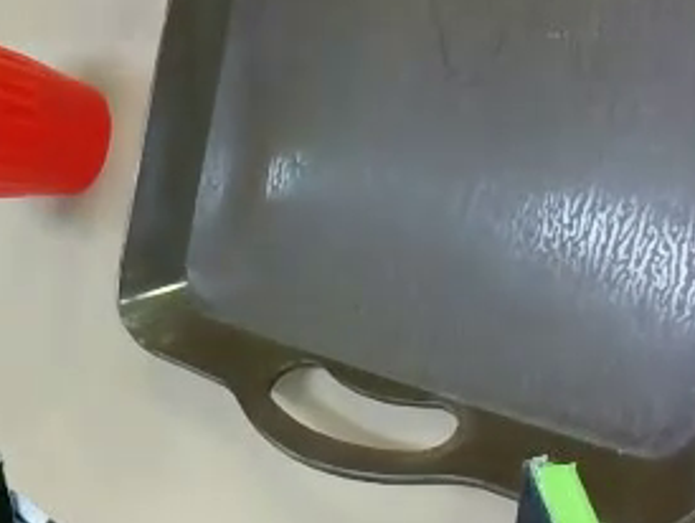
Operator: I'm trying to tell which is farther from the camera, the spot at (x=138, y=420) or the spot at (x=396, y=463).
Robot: spot at (x=138, y=420)
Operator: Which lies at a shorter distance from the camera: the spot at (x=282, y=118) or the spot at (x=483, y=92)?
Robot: spot at (x=483, y=92)
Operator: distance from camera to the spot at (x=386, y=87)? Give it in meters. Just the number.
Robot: 0.36
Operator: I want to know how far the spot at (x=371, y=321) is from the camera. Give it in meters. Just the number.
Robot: 0.35
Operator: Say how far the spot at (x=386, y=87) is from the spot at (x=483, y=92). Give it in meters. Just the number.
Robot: 0.05
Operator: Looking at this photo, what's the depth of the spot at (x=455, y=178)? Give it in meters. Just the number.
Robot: 0.33
